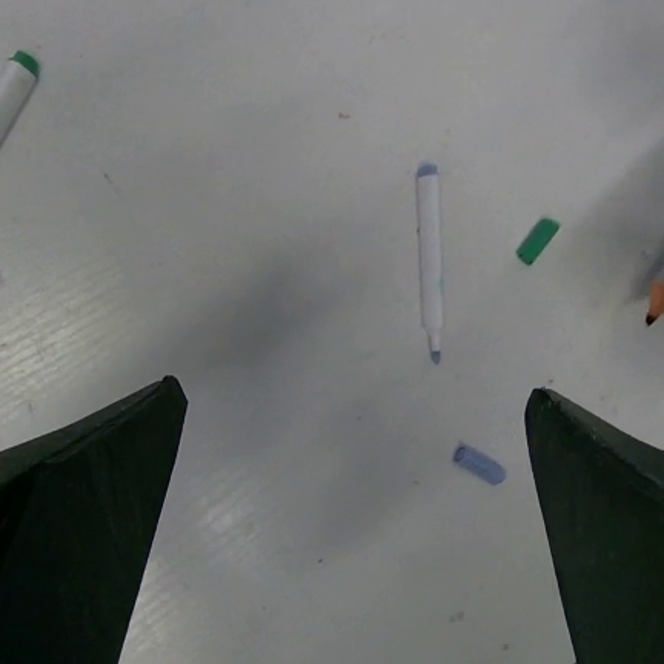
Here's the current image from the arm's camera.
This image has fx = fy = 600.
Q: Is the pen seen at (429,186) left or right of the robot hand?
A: From what I can see, right.
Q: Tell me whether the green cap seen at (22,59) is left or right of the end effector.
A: That's left.
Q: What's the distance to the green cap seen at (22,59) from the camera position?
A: It's roughly 0.267 m from the lens.
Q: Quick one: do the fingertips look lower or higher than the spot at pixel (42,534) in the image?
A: In the image, the fingertips appear higher than the spot at pixel (42,534).
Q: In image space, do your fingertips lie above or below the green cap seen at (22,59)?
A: In the image, the fingertips are below the green cap seen at (22,59).
